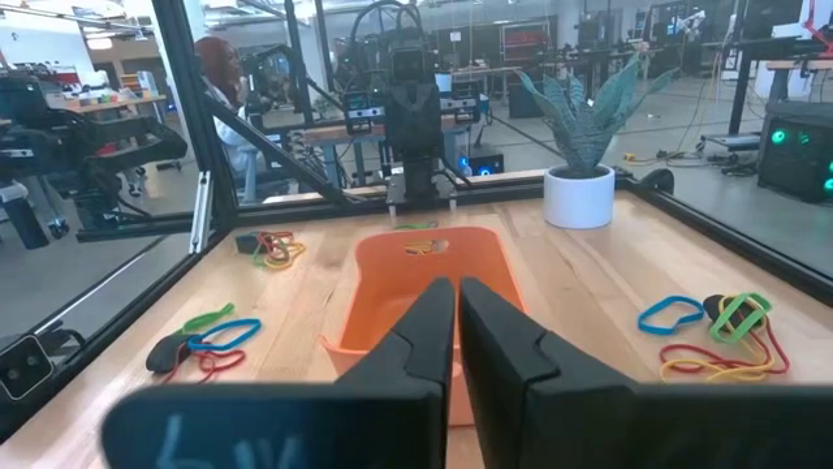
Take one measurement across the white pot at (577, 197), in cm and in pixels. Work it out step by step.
Physical size ≈ 9.4 cm
Edges: (544, 196), (613, 196)
Size in pixels = 613 − 544 = 69 px
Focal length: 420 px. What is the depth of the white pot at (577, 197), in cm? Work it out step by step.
Depth = focal length × physical size ÷ size in pixels = 420 × 9.4 ÷ 69 = 57.2 cm
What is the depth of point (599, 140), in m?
0.580
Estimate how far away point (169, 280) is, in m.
0.573
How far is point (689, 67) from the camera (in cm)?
371.3
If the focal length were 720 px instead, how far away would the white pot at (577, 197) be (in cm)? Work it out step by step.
Depth = focal length × physical size ÷ size in pixels = 720 × 9.4 ÷ 69 = 98.1 cm
